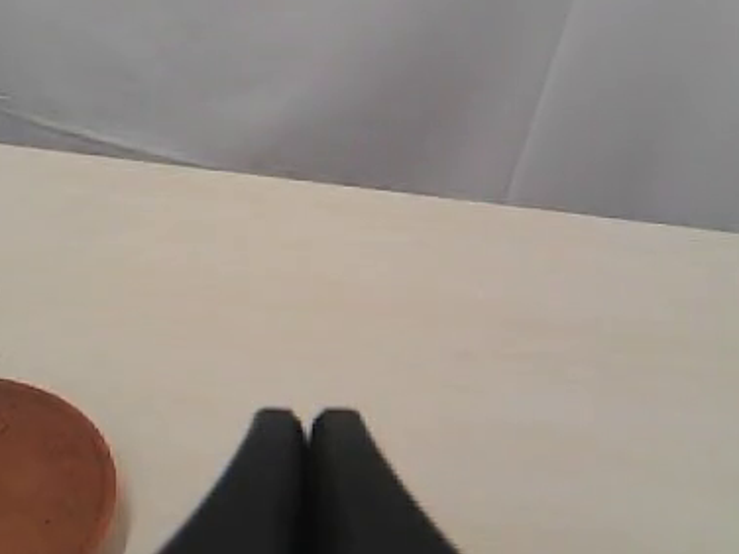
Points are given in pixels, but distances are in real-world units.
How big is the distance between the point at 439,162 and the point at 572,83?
140 mm

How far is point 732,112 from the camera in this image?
887 mm

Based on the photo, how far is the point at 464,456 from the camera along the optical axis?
17.94 inches

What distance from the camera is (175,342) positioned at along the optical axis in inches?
19.91

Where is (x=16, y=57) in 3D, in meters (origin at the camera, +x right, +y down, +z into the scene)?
(-0.335, -0.209, 0.892)

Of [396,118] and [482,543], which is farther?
[396,118]

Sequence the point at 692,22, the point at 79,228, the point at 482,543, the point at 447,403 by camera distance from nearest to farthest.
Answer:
the point at 482,543 < the point at 447,403 < the point at 79,228 < the point at 692,22

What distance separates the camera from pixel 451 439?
1.529ft

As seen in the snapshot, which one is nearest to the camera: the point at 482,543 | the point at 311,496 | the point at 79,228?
the point at 311,496

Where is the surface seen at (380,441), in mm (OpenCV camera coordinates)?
(5, 76, 457)

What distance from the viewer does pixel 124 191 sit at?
65.9 centimetres

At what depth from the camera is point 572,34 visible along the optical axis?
2.843 feet

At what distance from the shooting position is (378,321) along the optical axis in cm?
55.1

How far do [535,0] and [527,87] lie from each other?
0.255 feet

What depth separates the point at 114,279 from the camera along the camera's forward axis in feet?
1.813

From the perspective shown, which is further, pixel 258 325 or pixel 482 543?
pixel 258 325

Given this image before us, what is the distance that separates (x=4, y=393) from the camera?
1.401 ft

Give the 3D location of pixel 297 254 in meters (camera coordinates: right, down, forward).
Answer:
(-0.045, -0.014, 0.609)

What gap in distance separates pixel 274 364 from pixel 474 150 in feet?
1.582

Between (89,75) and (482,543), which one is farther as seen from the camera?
(89,75)

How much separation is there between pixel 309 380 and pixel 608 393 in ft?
0.505

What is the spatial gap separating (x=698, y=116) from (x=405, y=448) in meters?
0.562

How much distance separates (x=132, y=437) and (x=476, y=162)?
0.569m
